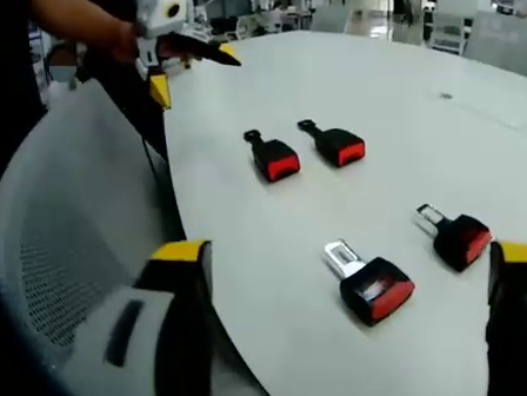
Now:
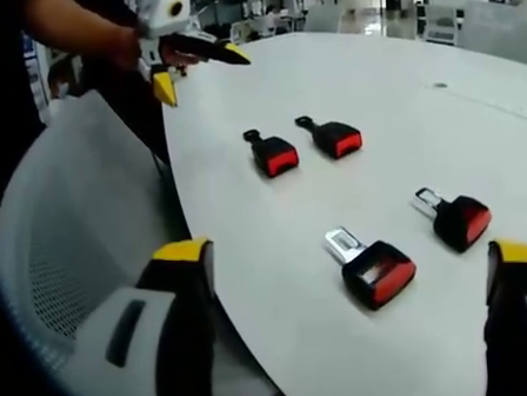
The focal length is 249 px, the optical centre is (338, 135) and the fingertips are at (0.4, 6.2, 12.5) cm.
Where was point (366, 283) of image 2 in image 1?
[364, 299]
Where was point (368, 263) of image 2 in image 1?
[367, 279]
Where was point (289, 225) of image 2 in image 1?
[288, 234]
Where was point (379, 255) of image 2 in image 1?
[378, 271]
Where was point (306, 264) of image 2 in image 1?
[304, 276]
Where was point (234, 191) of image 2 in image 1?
[233, 194]
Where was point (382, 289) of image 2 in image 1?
[380, 306]
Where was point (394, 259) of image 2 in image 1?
[393, 277]
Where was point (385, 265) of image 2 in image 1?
[383, 283]
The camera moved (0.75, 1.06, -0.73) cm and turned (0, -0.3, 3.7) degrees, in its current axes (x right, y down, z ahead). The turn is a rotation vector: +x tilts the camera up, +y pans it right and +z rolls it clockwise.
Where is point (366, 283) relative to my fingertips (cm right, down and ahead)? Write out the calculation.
Same point in image 1: (364, 299)
Lens distortion: too large to triangulate
Depth by eye ≈ 16.3 cm
Right of the camera ≈ 2.1 cm
Down from the camera ≈ 11.1 cm
From the fingertips = (right, down, depth) − fingertips = (2.1, 11.1, 16.3) − (0.4, 6.2, 12.5) = (1.7, 4.9, 3.8) cm
Would the fingertips close on that exact spot? no
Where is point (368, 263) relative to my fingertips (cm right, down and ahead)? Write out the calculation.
Same point in image 1: (367, 279)
Lens distortion: too large to triangulate
Depth by eye ≈ 17.8 cm
Right of the camera ≈ 2.4 cm
Down from the camera ≈ 10.1 cm
From the fingertips = (right, down, depth) − fingertips = (2.4, 10.1, 17.8) − (0.4, 6.2, 12.5) = (2.0, 3.9, 5.3) cm
Would the fingertips close on that exact spot? no
